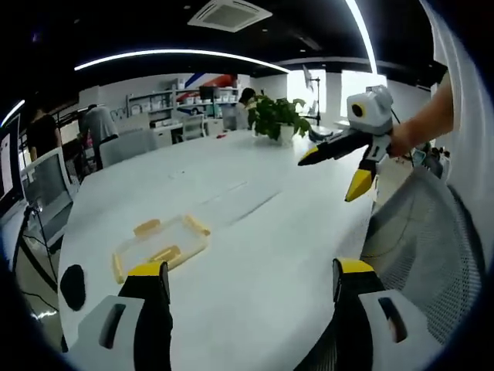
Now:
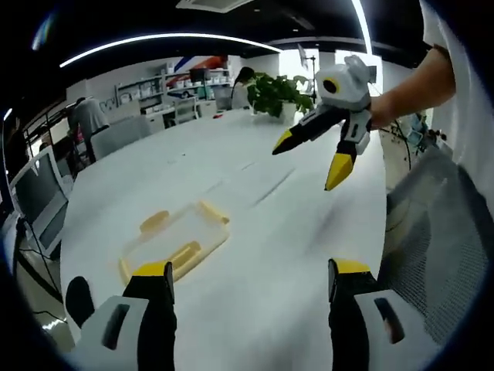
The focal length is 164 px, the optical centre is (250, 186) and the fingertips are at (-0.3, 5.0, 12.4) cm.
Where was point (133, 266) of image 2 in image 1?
[124, 262]
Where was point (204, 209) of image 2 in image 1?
[190, 221]
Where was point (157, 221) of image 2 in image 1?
[149, 227]
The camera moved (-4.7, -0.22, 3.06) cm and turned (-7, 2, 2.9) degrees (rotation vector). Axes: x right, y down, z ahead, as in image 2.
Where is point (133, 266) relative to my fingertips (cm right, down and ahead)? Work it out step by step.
Match in image 1: (124, 262)
Lens distortion: too large to triangulate
Estimated depth ≈ 18.9 cm
Right of the camera ≈ -18.7 cm
Down from the camera ≈ 12.8 cm
Offset = (right, down, depth) - fingertips = (-18.7, 12.8, 18.9) - (-0.3, 5.0, 12.4) = (-18.4, 7.8, 6.5) cm
Is that point where the fingertips would close? no
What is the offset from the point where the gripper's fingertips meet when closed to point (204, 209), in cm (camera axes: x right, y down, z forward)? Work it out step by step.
Match in image 1: (190, 221)
Lens distortion: too large to triangulate
Estimated depth ≈ 29.3 cm
Right of the camera ≈ -8.6 cm
Down from the camera ≈ 4.1 cm
Offset = (right, down, depth) - fingertips = (-8.6, 4.1, 29.3) - (-0.3, 5.0, 12.4) = (-8.3, -0.9, 16.9) cm
Is that point where the fingertips would close? no
